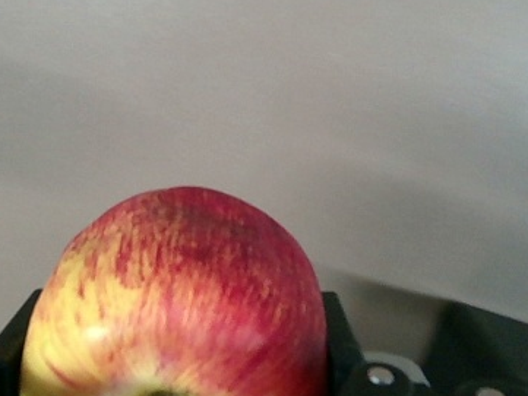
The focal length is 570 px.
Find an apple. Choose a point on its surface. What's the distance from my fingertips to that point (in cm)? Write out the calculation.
Where the fingertips would meet: at (184, 332), depth ≈ 16.4 cm
Apple: at (174, 349), depth ≈ 10.4 cm
Ahead = object depth - fingertip depth = 10.4 - 16.4 = -6.0 cm
Right of the fingertips ≈ 0.2 cm
Down from the fingertips ≈ -1.9 cm
Straight-line distance = sqrt(ahead^2 + right^2 + down^2) = sqrt((-6.0)^2 + 0.2^2 + (-1.9)^2) = 6.3 cm
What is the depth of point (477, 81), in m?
0.327
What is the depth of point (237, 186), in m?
0.351
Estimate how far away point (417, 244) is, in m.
0.346
